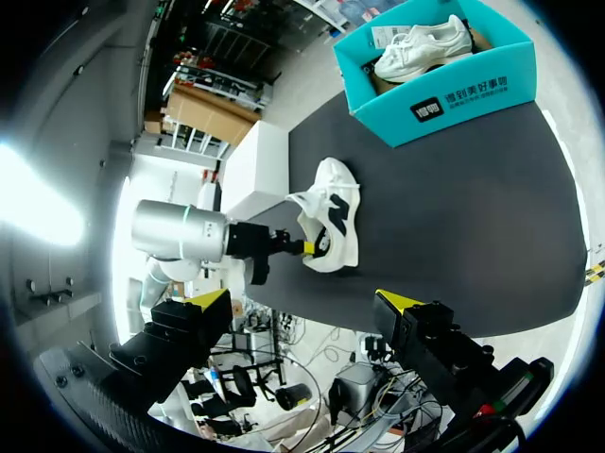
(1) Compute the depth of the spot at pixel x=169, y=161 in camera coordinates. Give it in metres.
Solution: 4.127 m
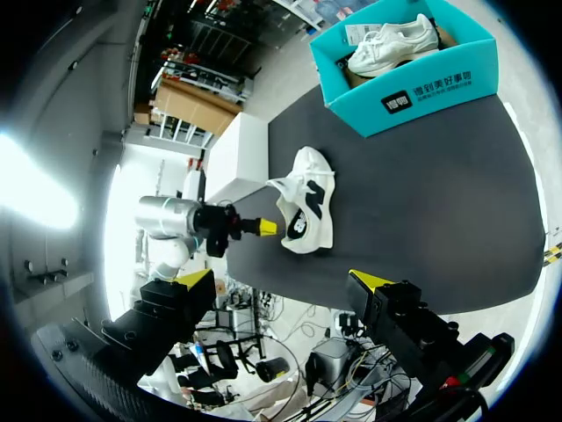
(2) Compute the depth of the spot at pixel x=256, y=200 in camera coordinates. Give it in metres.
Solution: 0.763 m
